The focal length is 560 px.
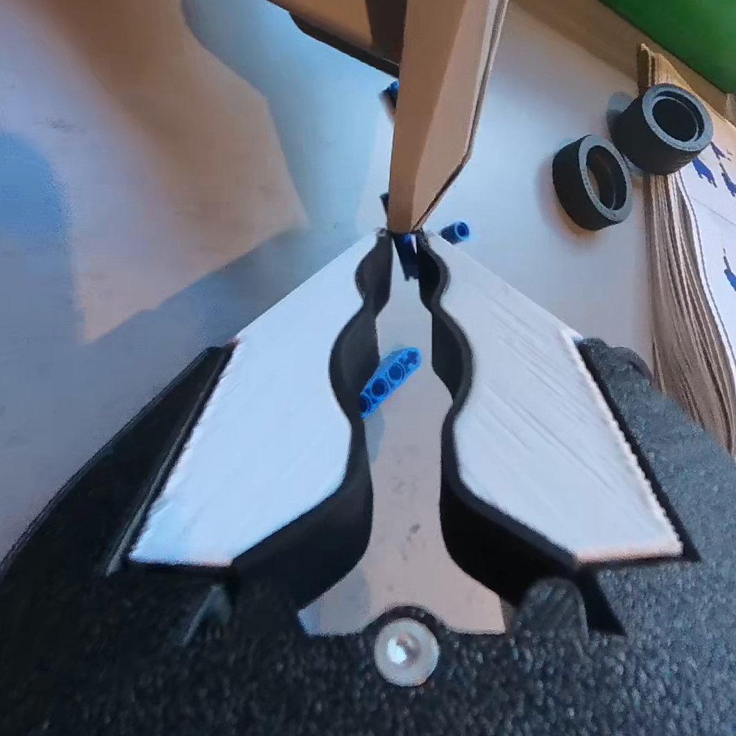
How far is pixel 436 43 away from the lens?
10.4cm

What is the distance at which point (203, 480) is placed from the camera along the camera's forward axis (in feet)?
0.25

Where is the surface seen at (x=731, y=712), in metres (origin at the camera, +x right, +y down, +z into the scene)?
(0.032, 0.029, 0.050)

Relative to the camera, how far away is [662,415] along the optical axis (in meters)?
0.08

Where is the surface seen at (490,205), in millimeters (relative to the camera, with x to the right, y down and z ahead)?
(51, -67, 217)

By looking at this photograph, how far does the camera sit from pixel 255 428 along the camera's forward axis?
83mm

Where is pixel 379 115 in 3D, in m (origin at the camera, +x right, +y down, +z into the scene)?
(0.005, -0.091, 0.191)

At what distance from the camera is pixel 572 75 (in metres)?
0.26

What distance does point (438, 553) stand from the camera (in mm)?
186

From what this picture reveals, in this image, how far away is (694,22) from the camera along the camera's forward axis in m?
0.29

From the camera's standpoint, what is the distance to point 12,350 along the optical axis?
130mm

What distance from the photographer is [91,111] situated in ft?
0.47
